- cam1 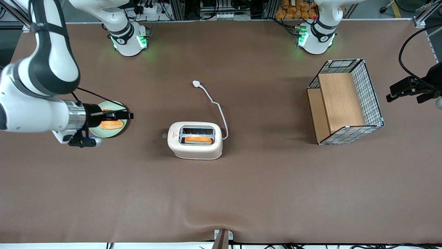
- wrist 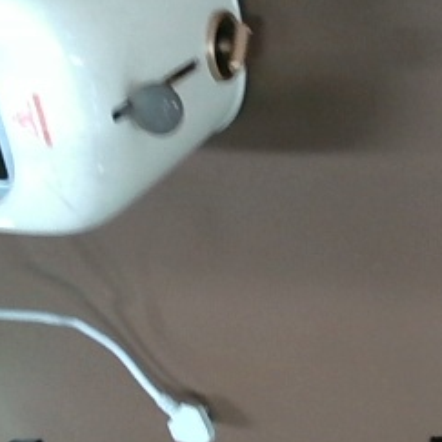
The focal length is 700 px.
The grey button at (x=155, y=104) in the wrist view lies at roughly 29.7 cm from the camera.
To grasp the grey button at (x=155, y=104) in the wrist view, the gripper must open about 2.4 cm.
